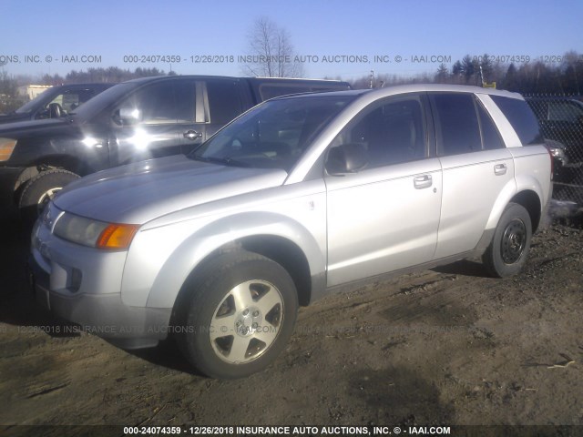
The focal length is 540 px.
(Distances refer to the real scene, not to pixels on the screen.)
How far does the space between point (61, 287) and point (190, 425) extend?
3.59 feet

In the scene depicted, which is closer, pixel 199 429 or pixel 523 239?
pixel 199 429

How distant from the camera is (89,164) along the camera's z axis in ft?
20.1

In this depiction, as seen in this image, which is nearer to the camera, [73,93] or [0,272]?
[0,272]

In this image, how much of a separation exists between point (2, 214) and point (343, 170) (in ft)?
13.4

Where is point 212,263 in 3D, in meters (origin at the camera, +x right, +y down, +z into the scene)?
(-0.47, 0.27, 3.19)

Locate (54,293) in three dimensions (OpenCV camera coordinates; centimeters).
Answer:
(-139, 44, 315)

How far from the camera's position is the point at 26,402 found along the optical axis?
10.3 ft

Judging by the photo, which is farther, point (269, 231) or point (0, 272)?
point (0, 272)

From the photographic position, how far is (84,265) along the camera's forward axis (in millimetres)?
3029

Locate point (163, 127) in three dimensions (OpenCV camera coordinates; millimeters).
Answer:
(-1561, -1105, 6551)

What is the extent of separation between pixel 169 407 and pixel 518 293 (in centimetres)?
332

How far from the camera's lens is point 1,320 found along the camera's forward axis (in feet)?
13.8

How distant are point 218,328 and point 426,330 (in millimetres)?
1728

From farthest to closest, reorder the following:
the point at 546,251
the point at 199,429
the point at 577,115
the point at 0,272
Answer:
the point at 577,115
the point at 546,251
the point at 0,272
the point at 199,429

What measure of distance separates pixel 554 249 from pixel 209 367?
458cm

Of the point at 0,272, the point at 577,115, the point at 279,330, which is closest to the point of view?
the point at 279,330

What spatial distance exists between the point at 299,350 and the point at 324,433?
95 cm

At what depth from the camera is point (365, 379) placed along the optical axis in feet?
11.2

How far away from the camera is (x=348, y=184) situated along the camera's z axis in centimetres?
375

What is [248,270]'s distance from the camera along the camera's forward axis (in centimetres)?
327

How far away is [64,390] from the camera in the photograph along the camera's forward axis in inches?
130

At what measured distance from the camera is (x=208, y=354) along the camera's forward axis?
3215mm
